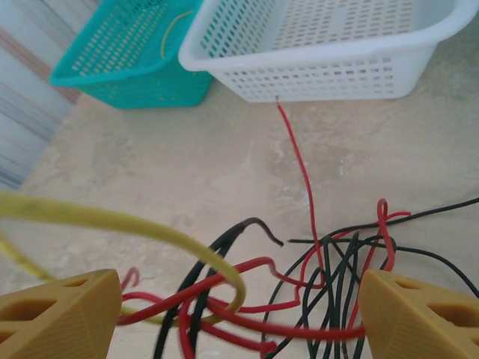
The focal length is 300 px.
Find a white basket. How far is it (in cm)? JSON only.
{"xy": [293, 50], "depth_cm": 24.7}
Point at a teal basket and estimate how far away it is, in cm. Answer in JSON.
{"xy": [122, 60], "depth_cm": 54.2}
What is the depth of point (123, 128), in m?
0.495
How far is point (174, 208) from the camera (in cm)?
36.2
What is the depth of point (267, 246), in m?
0.288
